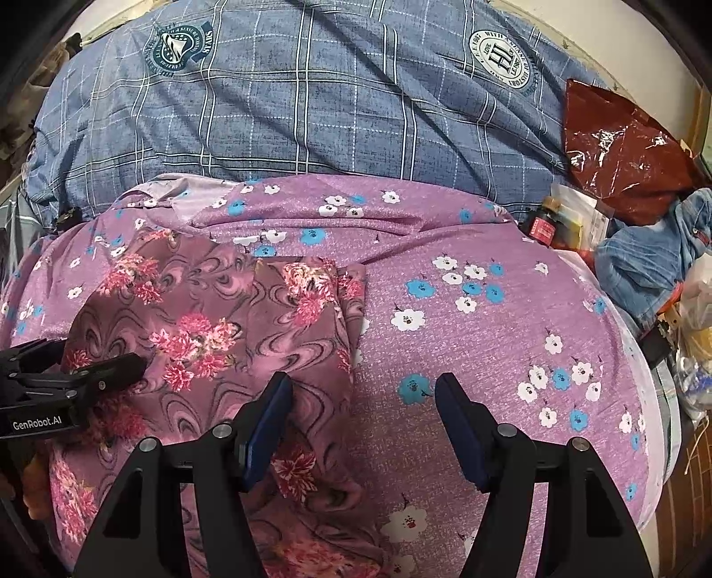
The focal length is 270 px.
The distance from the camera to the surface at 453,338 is 20.7 centimetres.
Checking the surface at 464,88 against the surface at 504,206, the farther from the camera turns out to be the surface at 504,206.
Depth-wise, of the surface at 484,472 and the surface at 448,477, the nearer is the surface at 484,472.
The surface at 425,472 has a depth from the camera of 13.9 centimetres.
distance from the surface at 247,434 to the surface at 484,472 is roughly 7.1 centimetres
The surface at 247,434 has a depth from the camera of 7.2 centimetres.
